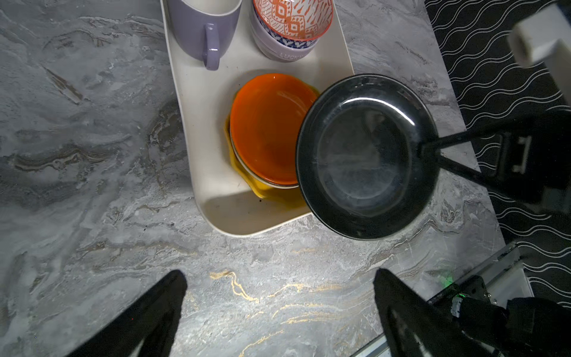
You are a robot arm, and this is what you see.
Input: the spot where the orange plate at pixel (274, 101) is: what camera-relative move (left/right, up/down, forward/back) gets the lavender mug at pixel (203, 20) there?
A. left by 0.08 meters, up by 0.06 meters and forward by 0.07 meters B. right by 0.08 meters, up by 0.06 meters and forward by 0.07 meters C. left by 0.08 meters, down by 0.06 meters and forward by 0.07 meters D. right by 0.08 meters, down by 0.06 meters and forward by 0.07 meters
Output: D.
Input: Considering only vertical motion in the image, which direction moves the gripper away from the lilac bowl at pixel (276, 51)?
A. up B. down
Output: B.
